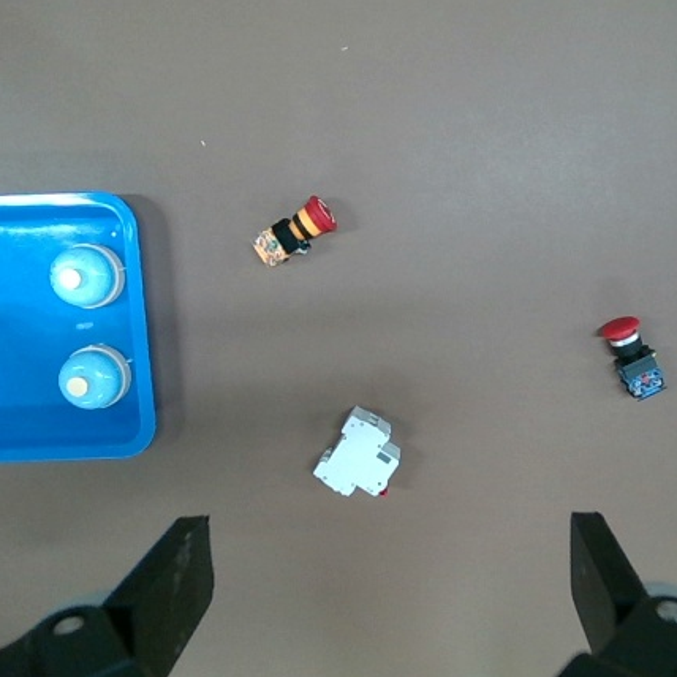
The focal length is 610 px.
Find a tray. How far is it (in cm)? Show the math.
Location: (0, 339)
Edges: (30, 194), (39, 458)
Span in the image = sqrt((39 - 30)**2 + (458 - 194)**2) = 264 px
Real span ~ 26.2 cm
Depth = focal length * real span / span in the image = 610 * 26.2 / 264 = 60.5 cm
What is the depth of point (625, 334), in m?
0.59
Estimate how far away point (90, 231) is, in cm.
61.2
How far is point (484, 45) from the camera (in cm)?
58.9
